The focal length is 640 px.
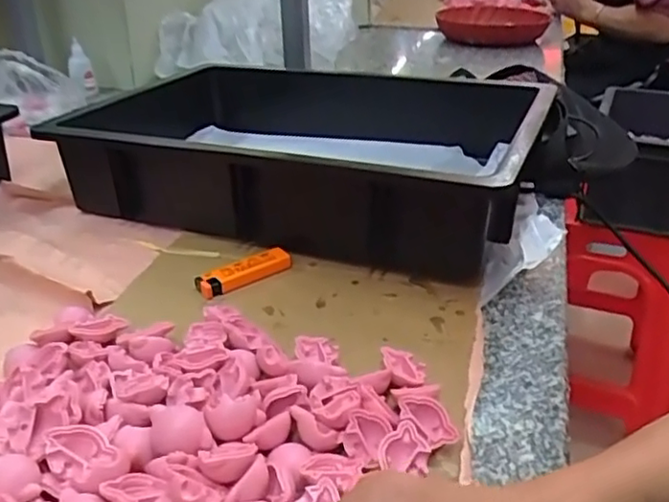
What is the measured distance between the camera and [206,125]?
2.696 feet

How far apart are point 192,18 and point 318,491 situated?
91.8cm

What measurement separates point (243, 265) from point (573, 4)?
175.0 cm

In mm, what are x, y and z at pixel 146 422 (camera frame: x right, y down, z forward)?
(-106, 96, 363)

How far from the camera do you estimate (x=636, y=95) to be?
1.49 m

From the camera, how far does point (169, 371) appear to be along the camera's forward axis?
0.40 meters

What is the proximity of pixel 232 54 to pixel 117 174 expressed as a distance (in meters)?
0.60

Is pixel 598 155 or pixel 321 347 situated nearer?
pixel 321 347

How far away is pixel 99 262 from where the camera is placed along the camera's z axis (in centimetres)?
54.9

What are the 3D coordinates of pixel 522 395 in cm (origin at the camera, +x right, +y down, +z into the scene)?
(12.3, 9.4, 42.1)

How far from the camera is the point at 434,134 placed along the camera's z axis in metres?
0.76

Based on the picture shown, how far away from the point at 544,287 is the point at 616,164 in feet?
1.06

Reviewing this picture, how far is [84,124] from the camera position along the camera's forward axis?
1.852 feet

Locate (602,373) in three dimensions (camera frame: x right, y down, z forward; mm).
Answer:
(731, 334, 1755)

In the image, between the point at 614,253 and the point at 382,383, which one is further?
the point at 614,253

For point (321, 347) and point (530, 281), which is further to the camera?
point (530, 281)

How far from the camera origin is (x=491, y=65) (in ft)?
4.79

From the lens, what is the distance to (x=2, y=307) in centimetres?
50.5

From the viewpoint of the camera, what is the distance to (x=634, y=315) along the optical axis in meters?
1.69

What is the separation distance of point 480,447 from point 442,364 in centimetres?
7.4

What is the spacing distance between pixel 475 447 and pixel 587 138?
566mm

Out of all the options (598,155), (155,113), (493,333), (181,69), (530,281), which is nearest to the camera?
(493,333)

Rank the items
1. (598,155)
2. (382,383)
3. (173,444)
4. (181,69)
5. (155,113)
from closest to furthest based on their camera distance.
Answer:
1. (173,444)
2. (382,383)
3. (155,113)
4. (598,155)
5. (181,69)
